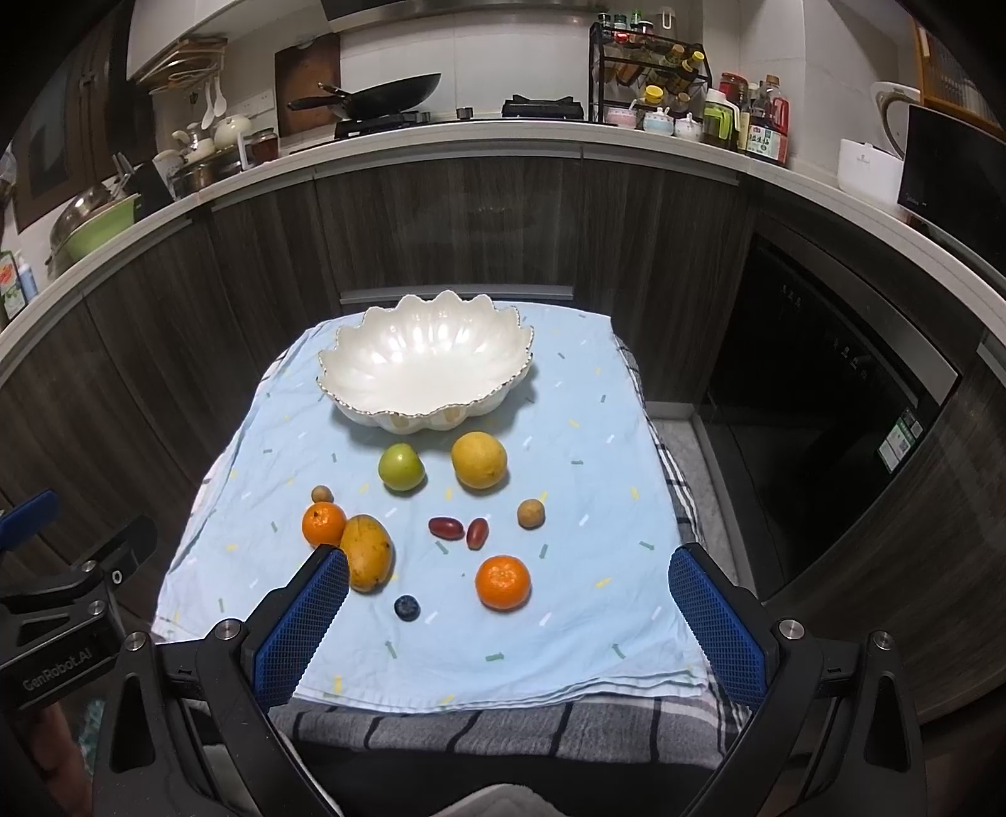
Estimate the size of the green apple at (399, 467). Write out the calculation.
Physical size ~ 4.8 cm
Edge pixels: (387, 449), (413, 488)
Size in the image = sqrt((413 - 387)**2 + (488 - 449)**2) = 47 px
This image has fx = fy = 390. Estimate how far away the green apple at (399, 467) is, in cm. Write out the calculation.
Depth = focal length * physical size / size in the image = 390 * 4.8 / 47 = 39.8 cm
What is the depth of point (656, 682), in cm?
21.9
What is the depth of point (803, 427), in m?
0.567
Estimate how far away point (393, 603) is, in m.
0.308
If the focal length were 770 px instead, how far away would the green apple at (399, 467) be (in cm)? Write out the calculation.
Depth = focal length * physical size / size in the image = 770 * 4.8 / 47 = 78.6 cm
